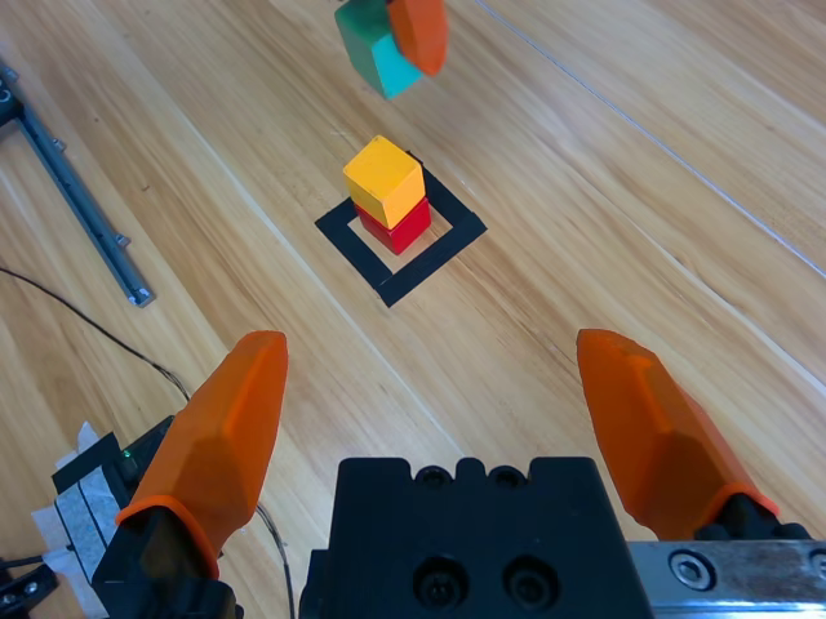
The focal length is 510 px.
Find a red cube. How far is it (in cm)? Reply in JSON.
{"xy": [396, 239], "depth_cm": 38.7}
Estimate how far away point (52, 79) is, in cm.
50.9
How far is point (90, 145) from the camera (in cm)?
47.8
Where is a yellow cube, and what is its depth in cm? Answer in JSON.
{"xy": [385, 179], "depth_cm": 34.3}
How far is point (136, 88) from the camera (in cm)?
49.3
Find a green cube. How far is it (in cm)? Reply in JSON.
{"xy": [391, 76], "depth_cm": 28.6}
